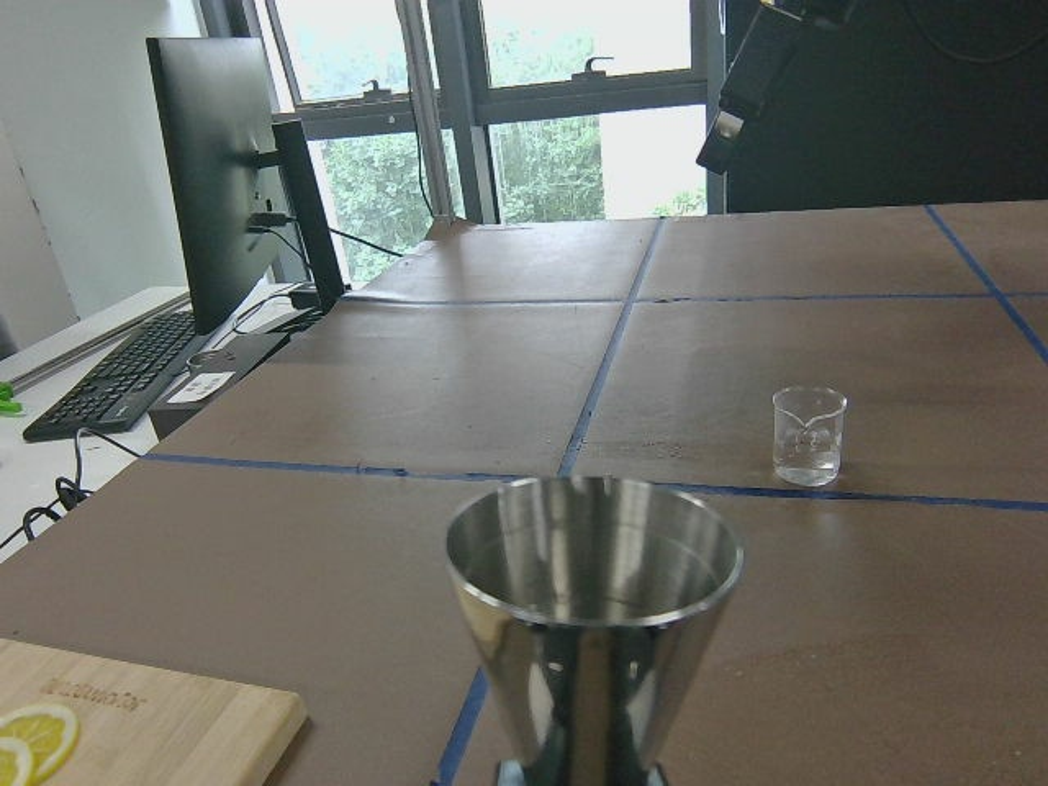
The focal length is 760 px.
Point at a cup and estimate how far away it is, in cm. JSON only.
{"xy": [809, 457], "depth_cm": 54.8}
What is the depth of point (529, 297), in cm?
98.9
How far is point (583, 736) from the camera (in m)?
0.189
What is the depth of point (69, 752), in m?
0.381
